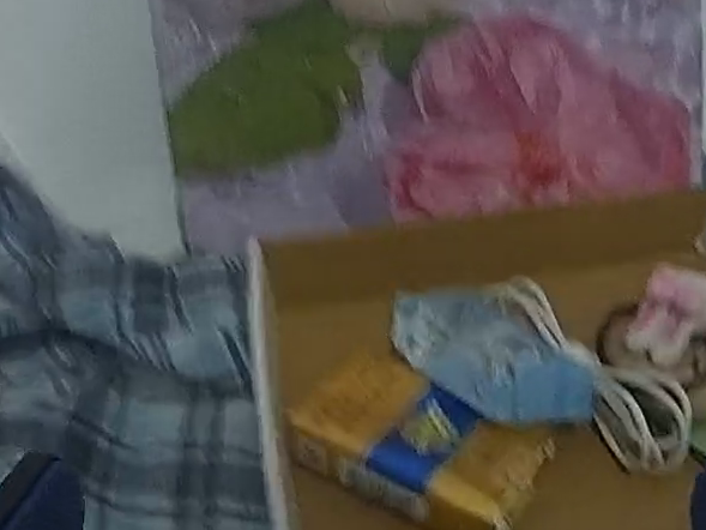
Planning a pinch grasp: is the light blue pouch near <464, 343> narrower than the 2 centimeters finger gap? Answer in JSON.
Answer: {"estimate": false}
